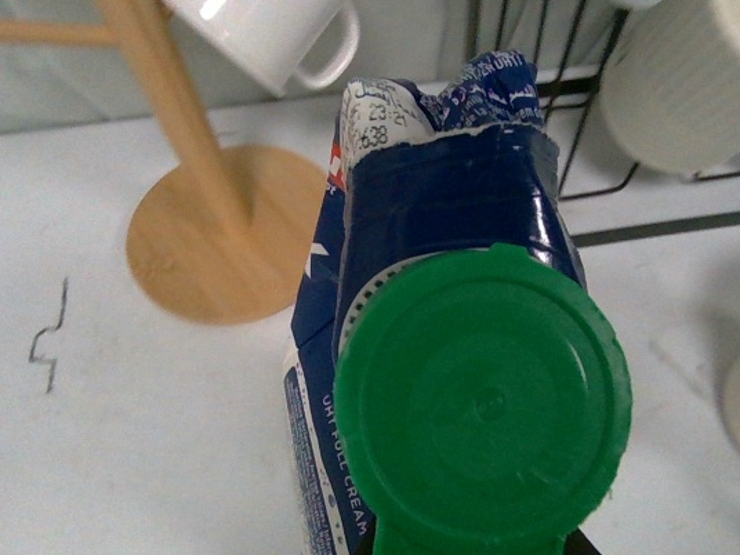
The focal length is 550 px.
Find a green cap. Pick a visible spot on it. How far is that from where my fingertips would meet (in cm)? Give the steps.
Where the fingertips would meet: at (440, 409), depth ≈ 10.2 cm
Green cap: at (482, 394), depth ≈ 5.8 cm
Forward = object depth - fingertip depth = 5.8 - 10.2 = -4.4 cm
Right of the fingertips ≈ 0.1 cm
Down from the fingertips ≈ -1.1 cm
Total distance = √(forward² + right² + down²) = √((-4.4)² + 0.1² + (-1.1)²) = 4.5 cm
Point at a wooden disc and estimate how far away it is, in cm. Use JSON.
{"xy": [213, 274], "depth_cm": 30.7}
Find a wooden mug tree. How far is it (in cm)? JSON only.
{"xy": [221, 229], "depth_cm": 32.0}
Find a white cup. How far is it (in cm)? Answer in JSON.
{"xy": [264, 7], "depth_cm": 21.1}
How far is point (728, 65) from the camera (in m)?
0.188
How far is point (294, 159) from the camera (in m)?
0.344
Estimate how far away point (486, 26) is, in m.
0.322
